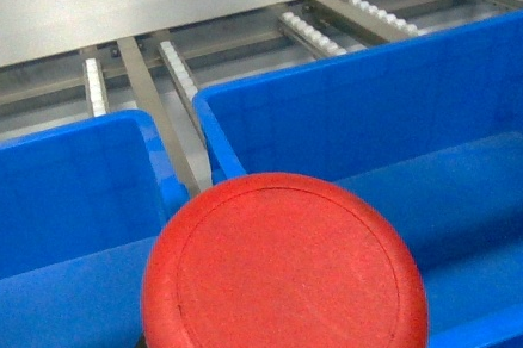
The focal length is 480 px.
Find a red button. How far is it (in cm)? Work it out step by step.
Location: (285, 314)
Edges: (142, 313), (428, 313)
Apparent size = 428 - 142 = 286 px
Actual size ≈ 3.8 cm
Distance = focal length × actual size / apparent size = 480 × 3.8 / 286 = 6.4 cm
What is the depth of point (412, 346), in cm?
6.1
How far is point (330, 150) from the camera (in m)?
0.541
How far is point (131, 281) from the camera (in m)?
0.490
